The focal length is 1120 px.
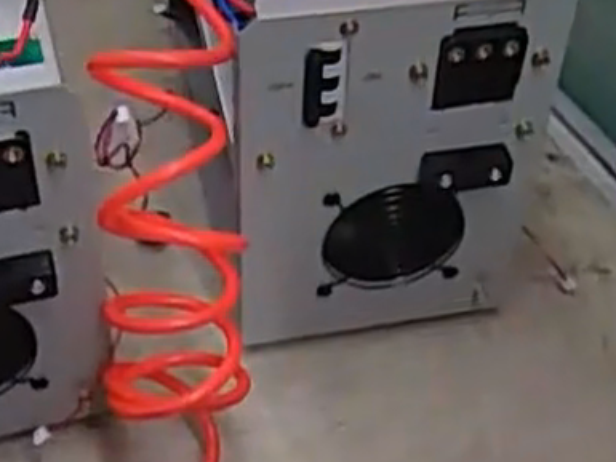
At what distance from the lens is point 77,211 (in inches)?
21.98

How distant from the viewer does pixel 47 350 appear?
628 millimetres

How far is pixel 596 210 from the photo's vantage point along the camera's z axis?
856 millimetres

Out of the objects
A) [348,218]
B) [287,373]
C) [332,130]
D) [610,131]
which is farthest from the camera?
[610,131]

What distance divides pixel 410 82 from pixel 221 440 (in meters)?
0.252

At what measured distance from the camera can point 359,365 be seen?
74.4cm

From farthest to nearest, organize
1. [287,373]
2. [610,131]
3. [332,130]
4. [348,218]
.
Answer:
[610,131] → [287,373] → [348,218] → [332,130]

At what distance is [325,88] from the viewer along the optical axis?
58.0cm

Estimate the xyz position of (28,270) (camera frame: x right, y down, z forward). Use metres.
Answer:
(-0.143, 0.020, 0.574)

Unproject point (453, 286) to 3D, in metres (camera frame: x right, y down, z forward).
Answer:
(0.095, 0.036, 0.731)

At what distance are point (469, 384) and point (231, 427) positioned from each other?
0.523 feet

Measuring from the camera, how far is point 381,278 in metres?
0.707

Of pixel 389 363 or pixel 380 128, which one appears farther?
pixel 389 363

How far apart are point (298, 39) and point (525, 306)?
310 mm

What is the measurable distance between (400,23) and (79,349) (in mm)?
258

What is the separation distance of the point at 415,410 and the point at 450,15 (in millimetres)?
278

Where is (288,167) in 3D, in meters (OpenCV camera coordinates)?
(-0.011, -0.036, 0.620)

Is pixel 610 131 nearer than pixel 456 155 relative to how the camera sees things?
No

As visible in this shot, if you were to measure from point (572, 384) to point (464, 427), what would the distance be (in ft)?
0.255

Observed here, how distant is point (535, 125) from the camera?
632 mm

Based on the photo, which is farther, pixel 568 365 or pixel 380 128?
pixel 568 365

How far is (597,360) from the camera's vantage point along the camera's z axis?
0.747m

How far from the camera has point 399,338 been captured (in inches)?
29.80
